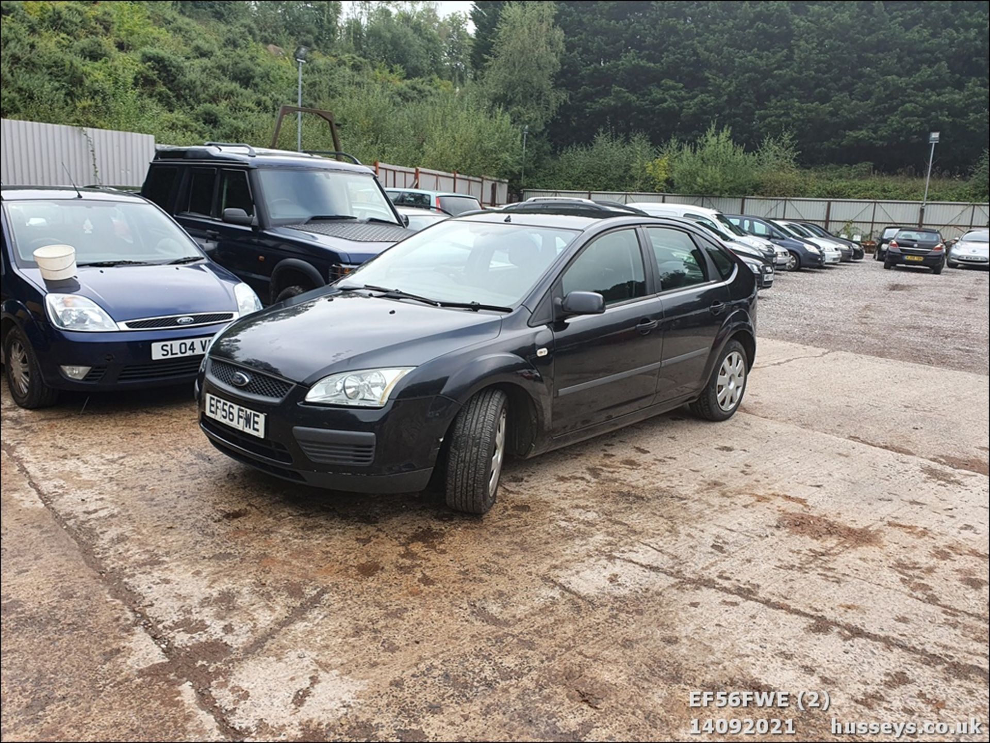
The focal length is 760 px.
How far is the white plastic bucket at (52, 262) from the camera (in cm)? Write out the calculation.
Edges: (34, 260), (76, 260)
Real size ~ 24.7 cm
Size in pixels = 76 - 34 = 42 px
Depth = focal length * real size / size in pixels = 760 * 24.7 / 42 = 447.0 cm
